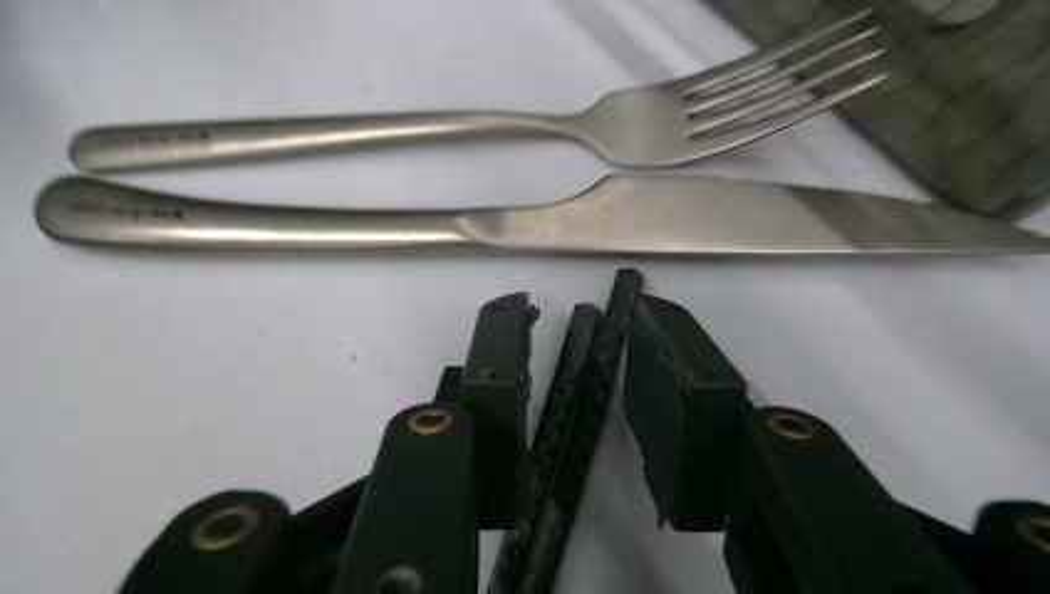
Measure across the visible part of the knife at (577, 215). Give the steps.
Physical span ≈ 21.5 cm
Edge pixels: (35, 215), (969, 215)
Span in the image = 969 - 35 = 934 px
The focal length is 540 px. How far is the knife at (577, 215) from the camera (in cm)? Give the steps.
Distance from the camera = focal length × physical span / span in the image = 540 × 21.5 / 934 = 12.4 cm
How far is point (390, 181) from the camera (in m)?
0.133
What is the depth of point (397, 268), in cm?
12.6
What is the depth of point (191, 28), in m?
0.154
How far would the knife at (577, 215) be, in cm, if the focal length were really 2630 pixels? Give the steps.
Distance from the camera = focal length × physical span / span in the image = 2630 × 21.5 / 934 = 60.5 cm
